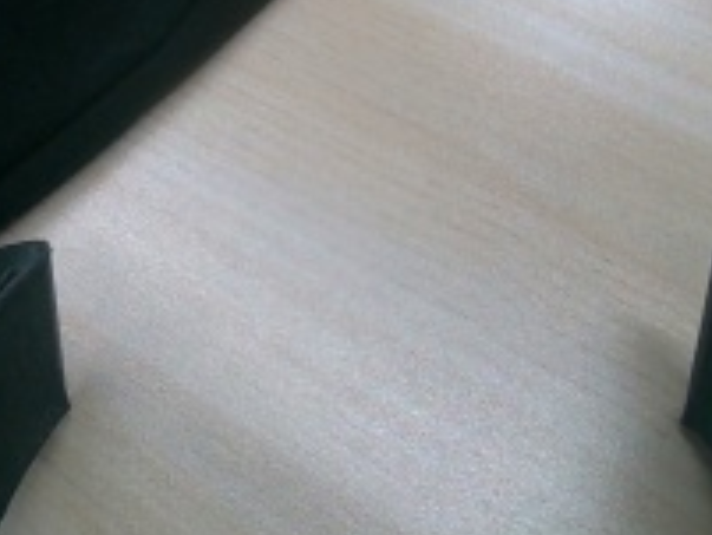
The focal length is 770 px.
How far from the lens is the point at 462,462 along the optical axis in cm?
11.0

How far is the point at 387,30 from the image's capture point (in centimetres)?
14.0

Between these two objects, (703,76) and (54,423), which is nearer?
(54,423)

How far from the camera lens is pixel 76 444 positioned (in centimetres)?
10.7

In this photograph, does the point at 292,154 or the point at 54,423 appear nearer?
the point at 54,423

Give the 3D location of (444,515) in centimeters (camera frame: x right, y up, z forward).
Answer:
(1.2, -3.3, 10.6)

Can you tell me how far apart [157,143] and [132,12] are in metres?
0.03

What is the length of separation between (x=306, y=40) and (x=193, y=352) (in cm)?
6.1

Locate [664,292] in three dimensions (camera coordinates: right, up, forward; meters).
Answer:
(0.047, -0.004, 0.122)

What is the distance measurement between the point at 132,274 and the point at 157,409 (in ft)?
0.07

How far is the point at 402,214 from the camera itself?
4.92 inches

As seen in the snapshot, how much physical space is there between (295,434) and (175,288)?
0.03m

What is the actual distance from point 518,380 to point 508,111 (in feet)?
0.16

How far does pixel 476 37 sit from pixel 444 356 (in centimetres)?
6.1

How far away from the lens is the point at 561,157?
13.1 centimetres

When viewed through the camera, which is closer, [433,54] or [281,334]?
[281,334]

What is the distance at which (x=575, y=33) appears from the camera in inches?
5.61

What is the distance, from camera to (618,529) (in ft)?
0.35

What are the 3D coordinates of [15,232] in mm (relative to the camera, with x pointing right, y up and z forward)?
(-55, 6, 120)

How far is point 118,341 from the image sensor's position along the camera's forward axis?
0.11 metres

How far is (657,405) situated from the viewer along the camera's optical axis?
0.12m
